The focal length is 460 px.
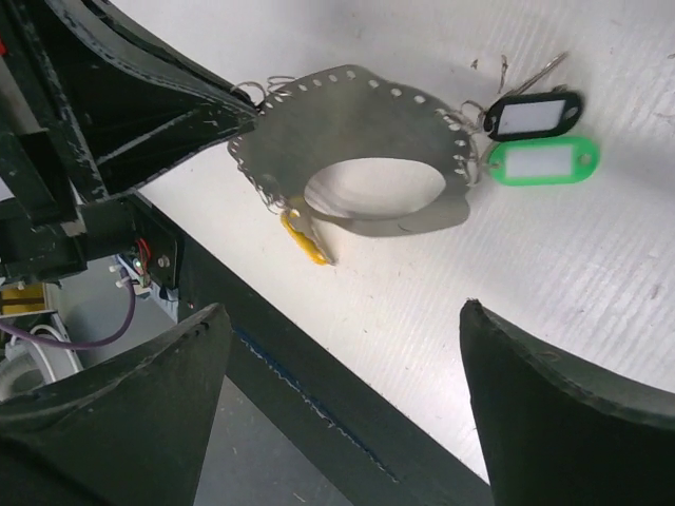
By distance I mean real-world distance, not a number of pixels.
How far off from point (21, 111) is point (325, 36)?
0.204 m

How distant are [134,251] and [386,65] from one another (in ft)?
1.264

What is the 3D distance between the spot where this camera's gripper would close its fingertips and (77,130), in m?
0.107

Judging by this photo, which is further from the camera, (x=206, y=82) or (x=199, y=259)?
(x=199, y=259)

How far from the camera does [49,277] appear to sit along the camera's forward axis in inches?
17.73

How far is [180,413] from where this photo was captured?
0.104m

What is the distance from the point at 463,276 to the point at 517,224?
0.047 m

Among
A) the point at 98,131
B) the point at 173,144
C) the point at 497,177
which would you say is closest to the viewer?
the point at 98,131

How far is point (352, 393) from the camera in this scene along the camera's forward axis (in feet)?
1.183

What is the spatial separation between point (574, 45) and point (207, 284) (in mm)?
375

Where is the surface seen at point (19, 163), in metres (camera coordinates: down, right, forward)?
(-0.028, -0.100, 0.144)

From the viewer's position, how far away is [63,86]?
0.139m

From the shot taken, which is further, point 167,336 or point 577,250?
point 577,250

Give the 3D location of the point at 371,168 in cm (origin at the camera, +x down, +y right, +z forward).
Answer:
(-5.4, 2.2, 29.3)

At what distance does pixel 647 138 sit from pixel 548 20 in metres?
0.070

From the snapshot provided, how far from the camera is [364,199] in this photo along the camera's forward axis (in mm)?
303

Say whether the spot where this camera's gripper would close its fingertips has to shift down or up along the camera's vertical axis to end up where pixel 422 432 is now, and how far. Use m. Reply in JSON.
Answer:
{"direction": "down", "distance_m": 0.109}

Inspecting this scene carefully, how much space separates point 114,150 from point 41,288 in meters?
0.738

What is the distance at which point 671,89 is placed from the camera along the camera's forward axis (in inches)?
7.24

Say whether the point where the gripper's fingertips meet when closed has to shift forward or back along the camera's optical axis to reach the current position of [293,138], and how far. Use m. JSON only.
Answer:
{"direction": "forward", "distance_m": 0.081}

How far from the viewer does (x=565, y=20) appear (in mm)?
203

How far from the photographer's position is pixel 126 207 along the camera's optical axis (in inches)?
20.32

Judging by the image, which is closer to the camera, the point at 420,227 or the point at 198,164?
the point at 420,227

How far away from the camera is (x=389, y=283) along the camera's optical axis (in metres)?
0.308

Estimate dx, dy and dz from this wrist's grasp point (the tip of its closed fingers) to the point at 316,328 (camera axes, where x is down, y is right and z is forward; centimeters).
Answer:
(4.2, -1.9, 22.0)

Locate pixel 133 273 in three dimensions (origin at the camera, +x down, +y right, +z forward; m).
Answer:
(0.025, -0.251, 0.563)

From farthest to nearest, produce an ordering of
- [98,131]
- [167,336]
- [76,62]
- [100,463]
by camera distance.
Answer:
1. [98,131]
2. [76,62]
3. [167,336]
4. [100,463]
